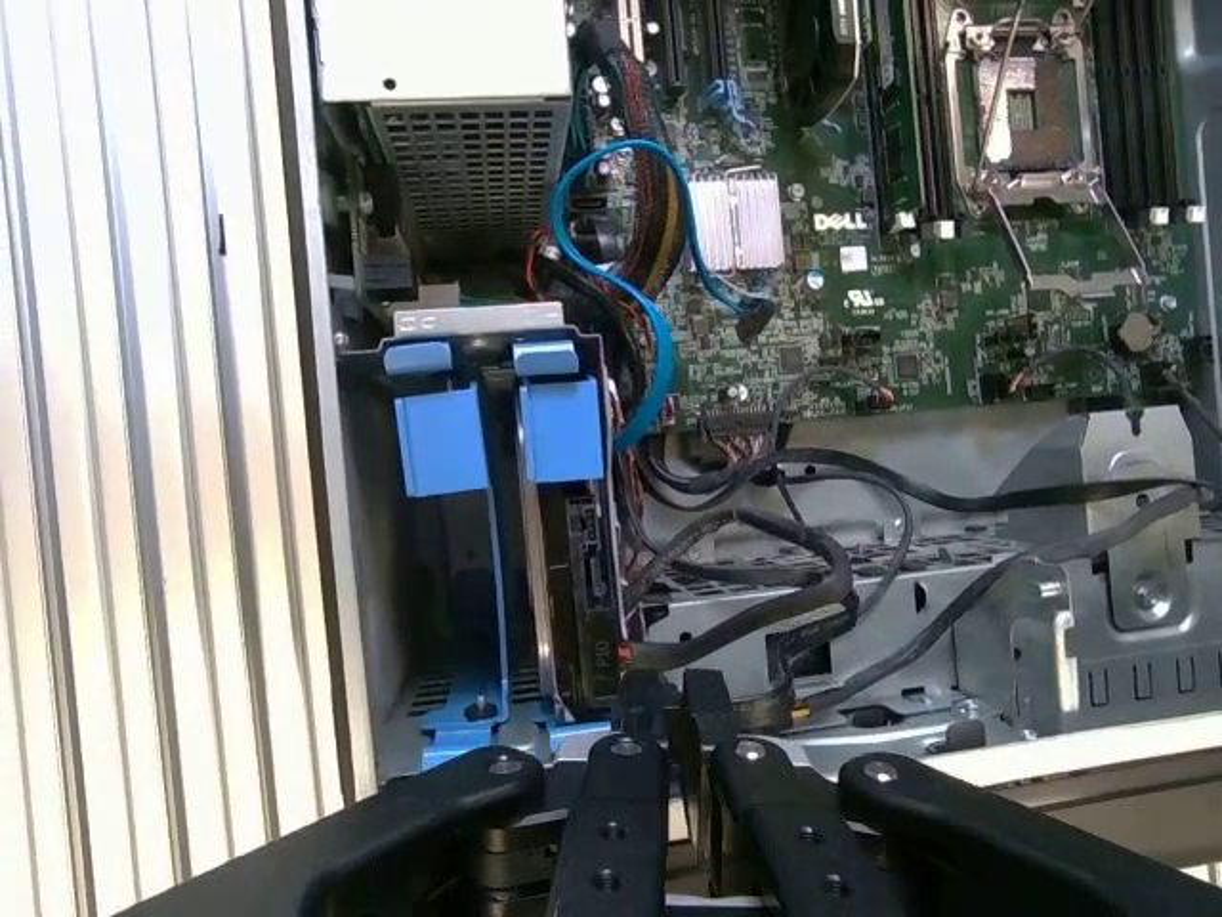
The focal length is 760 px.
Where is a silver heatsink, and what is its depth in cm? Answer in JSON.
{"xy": [739, 237], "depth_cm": 34.0}
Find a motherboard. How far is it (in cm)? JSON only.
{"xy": [871, 148], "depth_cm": 35.5}
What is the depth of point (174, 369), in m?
0.331
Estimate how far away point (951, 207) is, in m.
0.345
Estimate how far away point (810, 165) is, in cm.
35.0
